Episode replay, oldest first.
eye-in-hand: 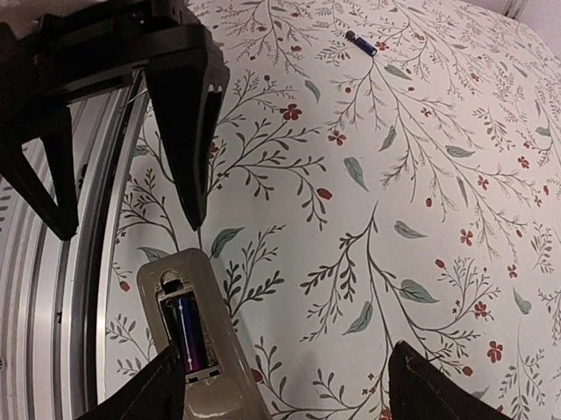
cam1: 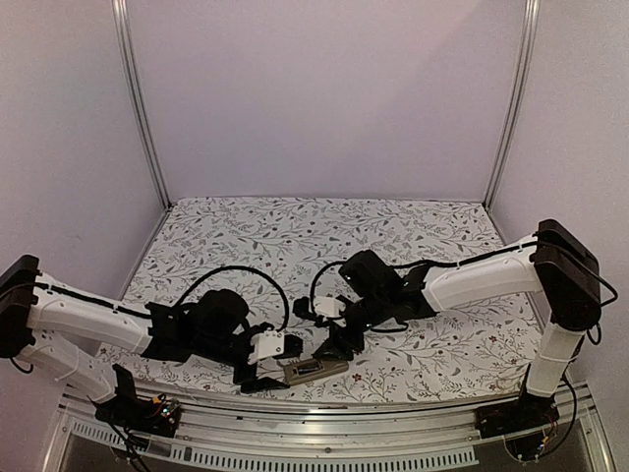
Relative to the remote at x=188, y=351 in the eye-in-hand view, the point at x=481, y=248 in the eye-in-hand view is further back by 5 cm.
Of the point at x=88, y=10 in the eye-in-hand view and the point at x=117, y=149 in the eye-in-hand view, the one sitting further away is the point at x=117, y=149 in the eye-in-hand view.
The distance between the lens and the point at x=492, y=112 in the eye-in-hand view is 27 cm.
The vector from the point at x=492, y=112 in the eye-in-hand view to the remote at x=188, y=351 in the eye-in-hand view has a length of 37 cm.
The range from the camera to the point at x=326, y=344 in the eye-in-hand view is 17 cm.
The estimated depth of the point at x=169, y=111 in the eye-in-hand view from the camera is 10 cm.
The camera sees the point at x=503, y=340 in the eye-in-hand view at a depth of 17 cm.
